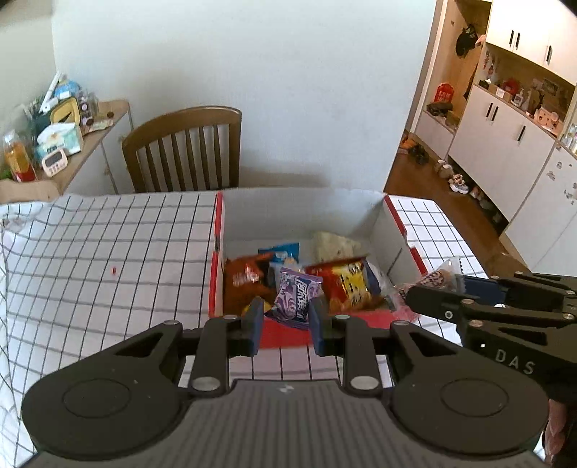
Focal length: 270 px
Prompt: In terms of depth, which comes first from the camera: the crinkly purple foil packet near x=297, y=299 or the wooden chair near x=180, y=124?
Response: The crinkly purple foil packet is nearer the lens.

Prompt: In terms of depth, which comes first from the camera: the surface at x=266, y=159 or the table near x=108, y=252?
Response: The table near x=108, y=252 is nearer the lens.

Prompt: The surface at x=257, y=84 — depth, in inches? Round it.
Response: It's about 38 in away.

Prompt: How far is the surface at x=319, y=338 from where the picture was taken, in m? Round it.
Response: 0.10 m.

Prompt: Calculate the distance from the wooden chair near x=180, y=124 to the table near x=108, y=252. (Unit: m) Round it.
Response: Roughly 0.60 m.

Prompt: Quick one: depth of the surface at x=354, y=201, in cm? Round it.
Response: 44 cm or so.

